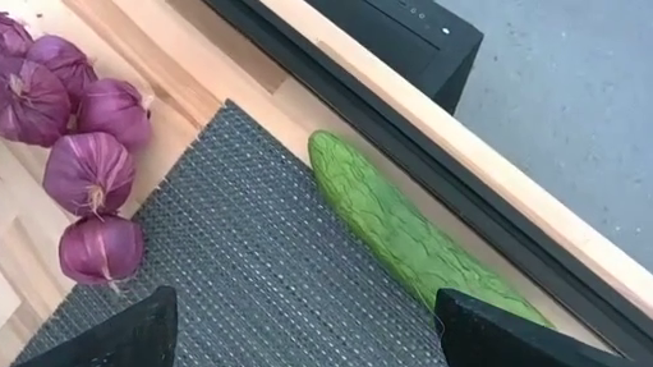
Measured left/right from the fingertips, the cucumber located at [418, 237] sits 7 centimetres right.
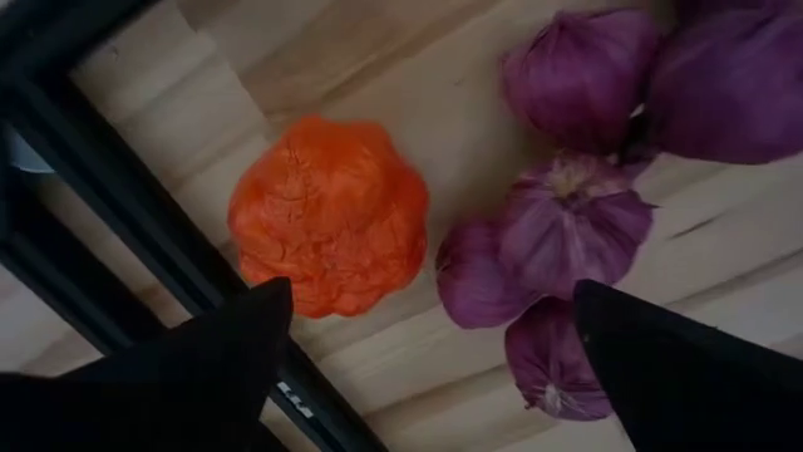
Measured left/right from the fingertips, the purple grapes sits 5 centimetres right.
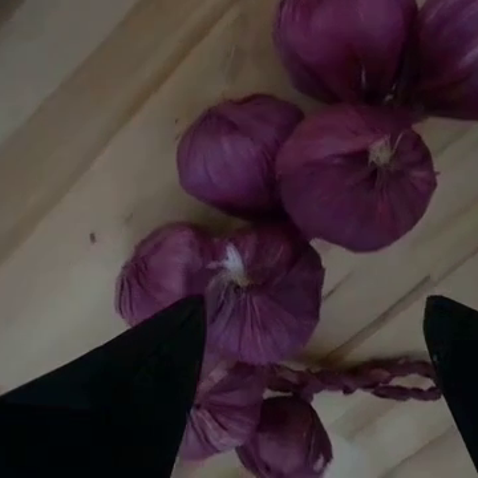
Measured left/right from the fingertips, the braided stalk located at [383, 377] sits 5 centimetres right.
